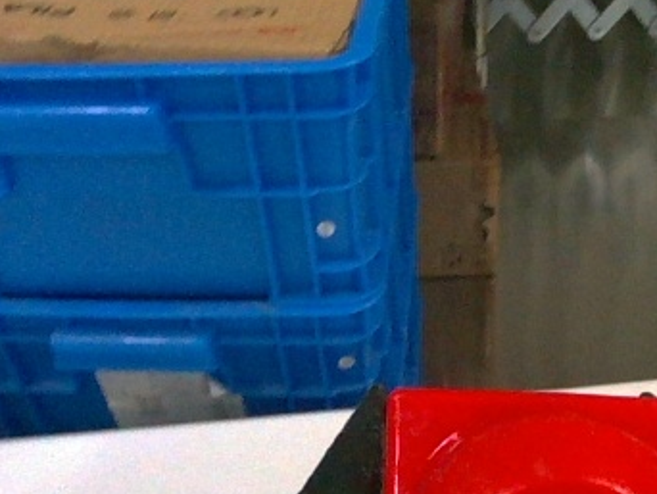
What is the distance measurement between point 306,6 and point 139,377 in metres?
0.276

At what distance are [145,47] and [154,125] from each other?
0.057 meters

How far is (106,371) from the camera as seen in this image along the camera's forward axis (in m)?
0.553

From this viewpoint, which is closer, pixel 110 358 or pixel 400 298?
pixel 110 358

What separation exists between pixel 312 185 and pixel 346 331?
0.350ft

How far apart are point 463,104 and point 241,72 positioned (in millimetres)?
652

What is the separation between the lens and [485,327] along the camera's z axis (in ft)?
3.074

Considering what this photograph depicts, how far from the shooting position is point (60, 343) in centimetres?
51.5

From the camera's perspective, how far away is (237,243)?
479 millimetres

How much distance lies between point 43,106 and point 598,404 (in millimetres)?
404

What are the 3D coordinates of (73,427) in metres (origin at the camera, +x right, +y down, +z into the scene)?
(-0.181, 0.131, 0.590)

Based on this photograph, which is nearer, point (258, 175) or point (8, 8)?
point (258, 175)

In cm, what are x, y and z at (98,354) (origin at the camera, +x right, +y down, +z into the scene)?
(-14.5, 6.9, 52.0)

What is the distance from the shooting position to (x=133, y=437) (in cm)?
48.6

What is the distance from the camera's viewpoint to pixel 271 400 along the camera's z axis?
54.7 cm

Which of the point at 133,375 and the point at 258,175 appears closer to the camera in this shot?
the point at 258,175

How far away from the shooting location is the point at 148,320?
1.668 feet

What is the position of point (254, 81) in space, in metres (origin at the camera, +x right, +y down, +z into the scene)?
(-0.038, -0.087, 0.416)

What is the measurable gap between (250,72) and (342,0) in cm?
14.2

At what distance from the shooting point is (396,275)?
58.4 cm

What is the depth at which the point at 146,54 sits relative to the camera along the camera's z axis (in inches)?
17.68
